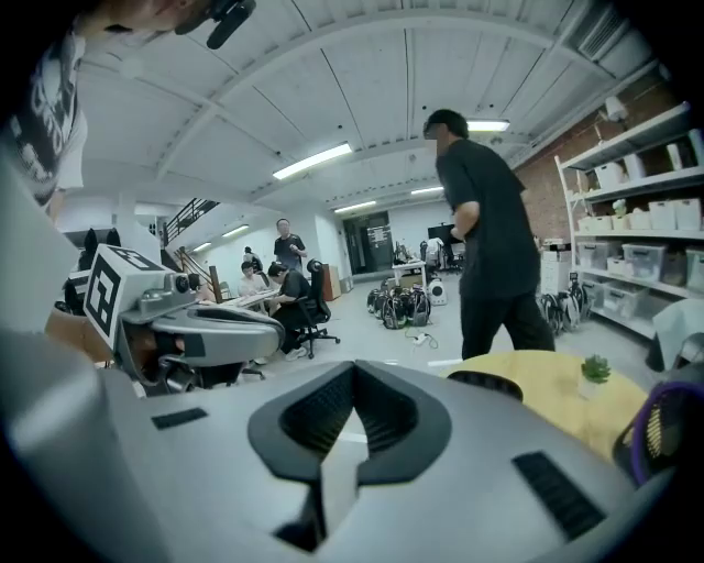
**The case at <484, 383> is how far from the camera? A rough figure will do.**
26 cm

